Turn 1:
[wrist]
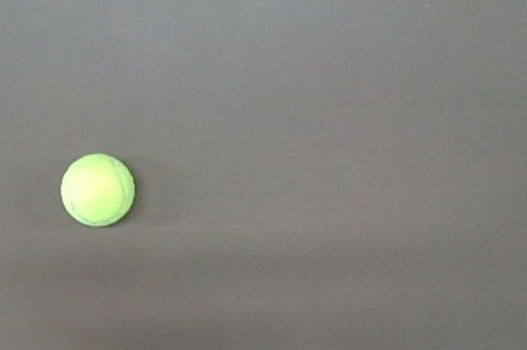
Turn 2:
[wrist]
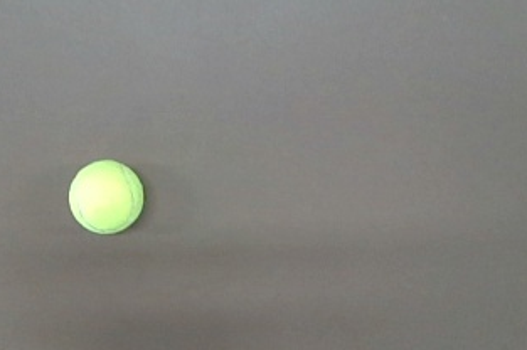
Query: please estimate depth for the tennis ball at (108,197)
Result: 574 millimetres
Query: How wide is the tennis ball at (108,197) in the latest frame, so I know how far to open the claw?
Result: 69 millimetres
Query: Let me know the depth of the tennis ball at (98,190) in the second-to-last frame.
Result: 583 millimetres
